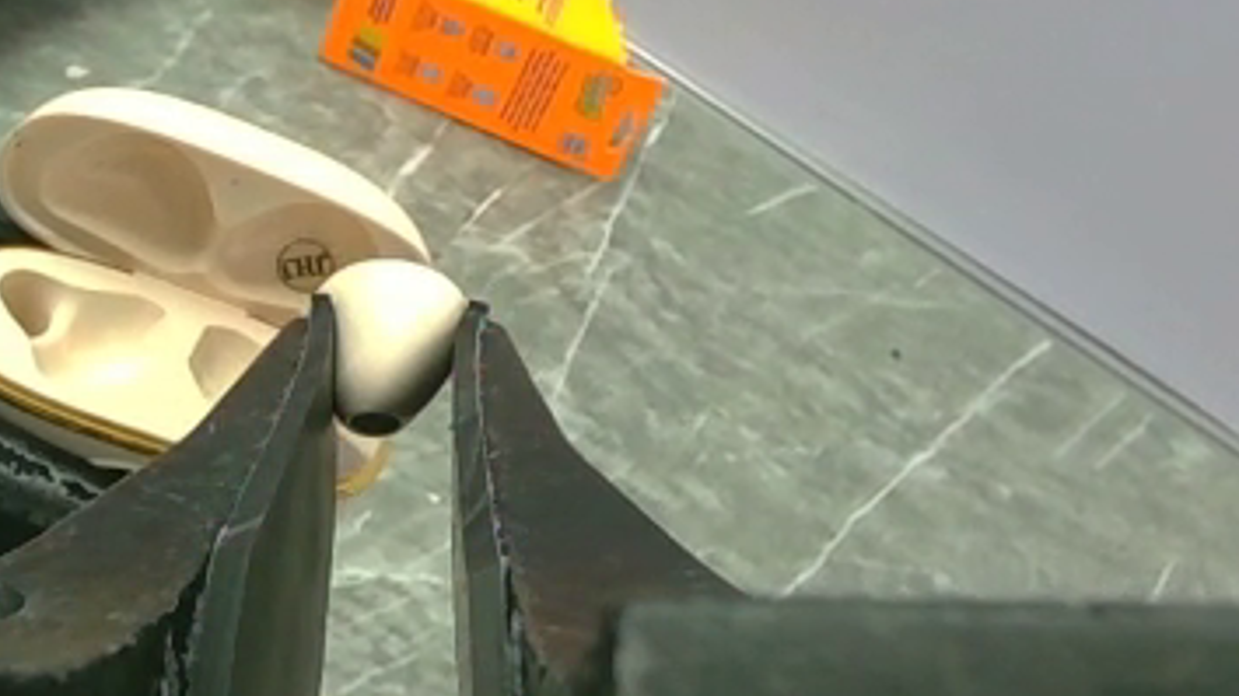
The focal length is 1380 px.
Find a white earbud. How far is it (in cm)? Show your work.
Pixel: (393, 334)
Opposite edges: (385, 261), (412, 420)
Size in pixels = sqrt((412 - 385)**2 + (420 - 261)**2) = 161 px
Real size ~ 1.7 cm
Depth = focal length * real size / size in pixels = 1380 * 1.7 / 161 = 14.6 cm
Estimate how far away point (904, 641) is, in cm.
3.3
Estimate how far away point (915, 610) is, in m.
0.034
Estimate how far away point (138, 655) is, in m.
0.061
